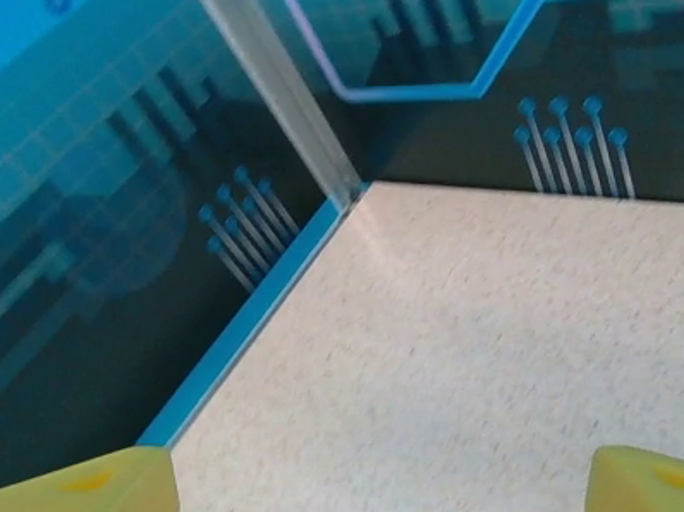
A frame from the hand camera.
Q: The surface at (66, 382) nearer to the lens than the surface at (279, 79)? Answer in JSON.
A: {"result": true}
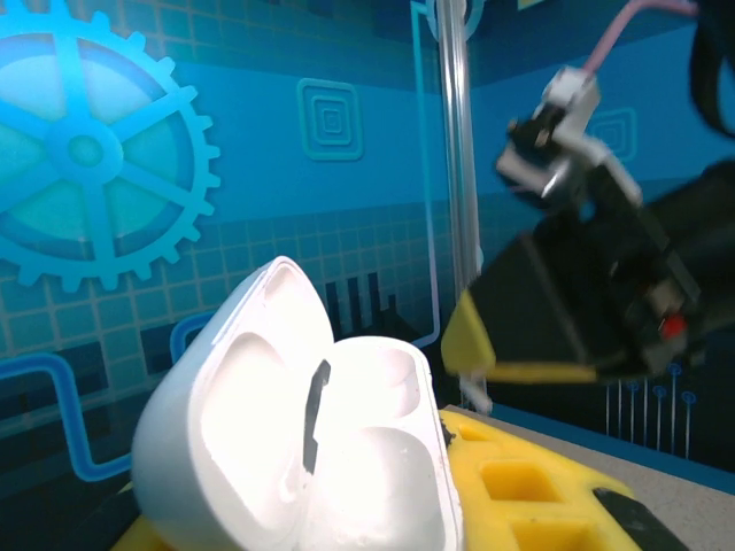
Q: The surface at (380, 377) nearer to the lens than the surface at (709, 342)? Answer in JSON.
A: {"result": true}
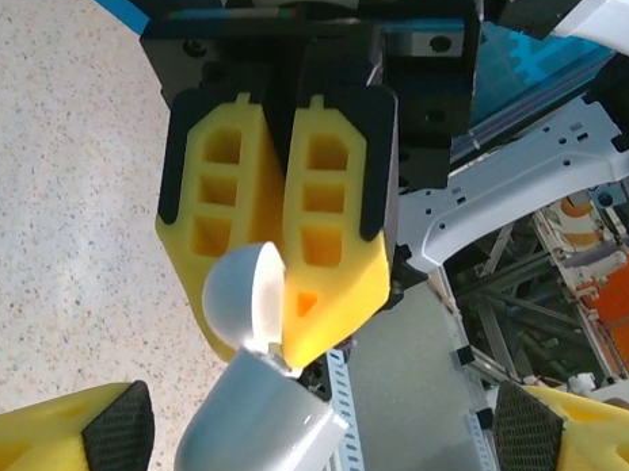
Q: The surface at (500, 164) nearer to the lens than the surface at (395, 102)? Answer in JSON.
A: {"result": false}
